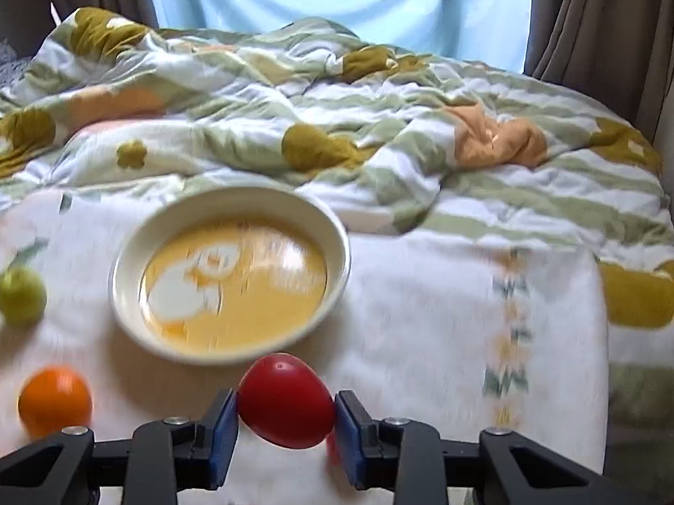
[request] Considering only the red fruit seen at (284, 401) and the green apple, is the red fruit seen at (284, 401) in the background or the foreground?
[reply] the foreground
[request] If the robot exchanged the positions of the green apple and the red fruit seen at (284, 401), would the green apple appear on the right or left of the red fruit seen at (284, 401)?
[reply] right
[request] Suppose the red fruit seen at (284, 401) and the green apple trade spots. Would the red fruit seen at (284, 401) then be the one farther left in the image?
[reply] yes
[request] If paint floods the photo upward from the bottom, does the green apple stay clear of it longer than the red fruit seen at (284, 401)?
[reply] yes
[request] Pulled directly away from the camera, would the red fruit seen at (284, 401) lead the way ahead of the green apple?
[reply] no
